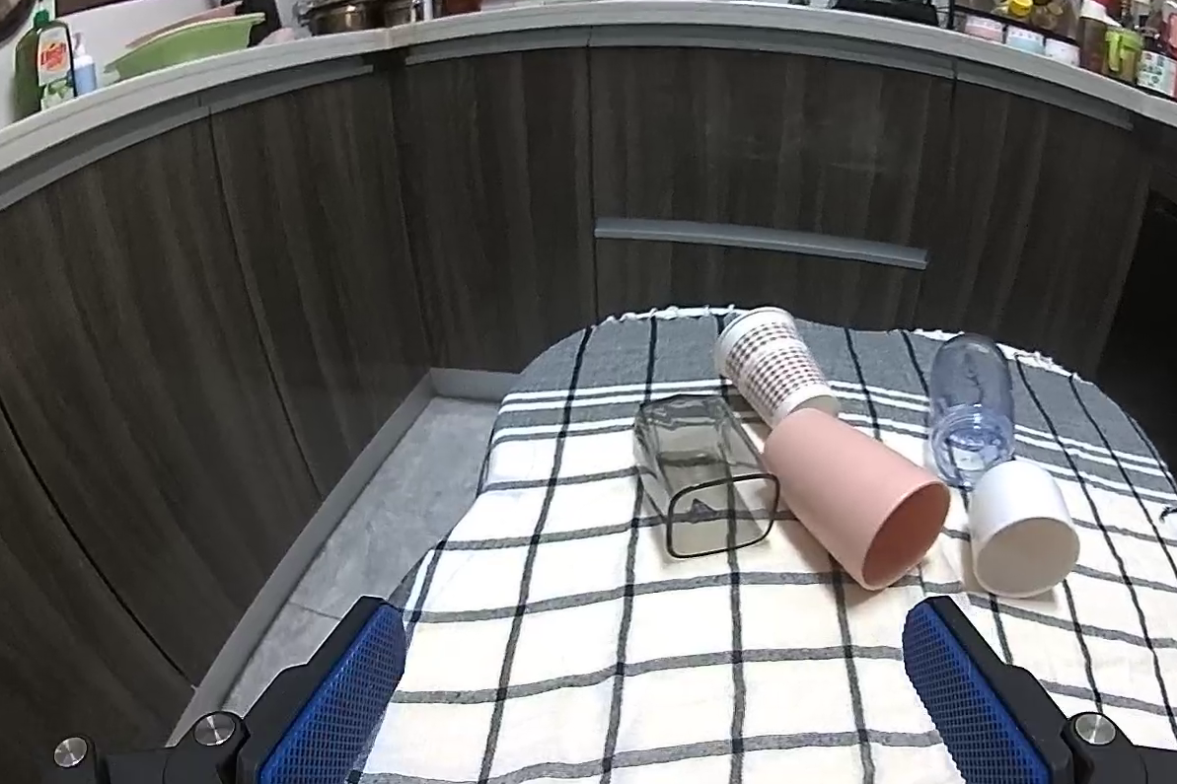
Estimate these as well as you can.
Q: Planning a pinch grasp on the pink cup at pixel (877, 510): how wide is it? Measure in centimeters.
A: About 6.4 cm.
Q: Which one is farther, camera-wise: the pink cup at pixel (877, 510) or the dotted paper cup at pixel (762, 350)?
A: The dotted paper cup.
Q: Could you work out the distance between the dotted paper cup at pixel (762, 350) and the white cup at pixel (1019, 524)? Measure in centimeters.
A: About 22.3 cm.
